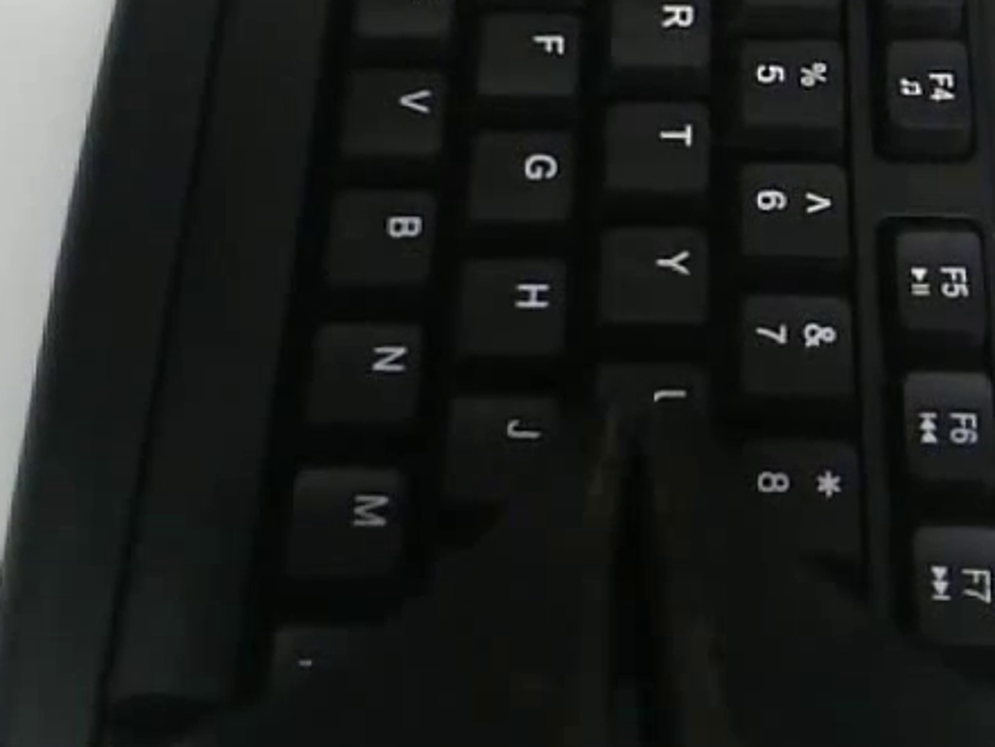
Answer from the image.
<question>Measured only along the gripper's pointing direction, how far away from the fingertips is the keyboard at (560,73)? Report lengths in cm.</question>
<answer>5.8 cm</answer>
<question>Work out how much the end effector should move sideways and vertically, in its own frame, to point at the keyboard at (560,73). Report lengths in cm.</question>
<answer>0.9 cm to the left, 3.9 cm up</answer>
